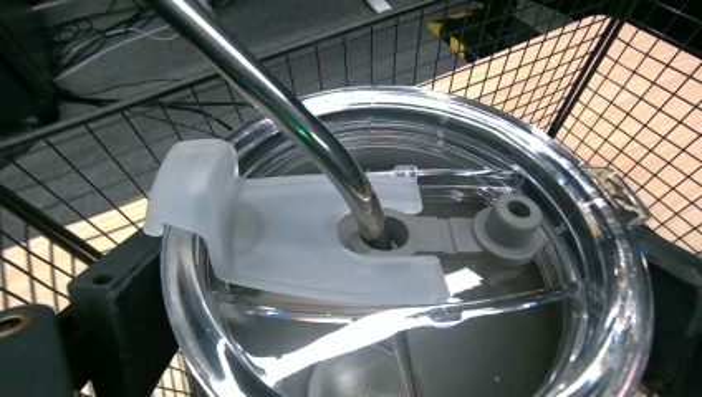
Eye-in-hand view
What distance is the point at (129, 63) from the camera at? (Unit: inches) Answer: That's 58.7 in.
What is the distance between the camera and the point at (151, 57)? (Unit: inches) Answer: That's 59.5 in.
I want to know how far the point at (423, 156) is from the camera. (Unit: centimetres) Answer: 13.7 cm from the camera.
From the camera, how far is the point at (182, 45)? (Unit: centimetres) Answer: Approximately 155.2 cm.
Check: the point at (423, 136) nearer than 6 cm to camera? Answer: No
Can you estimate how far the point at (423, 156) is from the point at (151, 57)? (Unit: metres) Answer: I'd say 1.730 m.
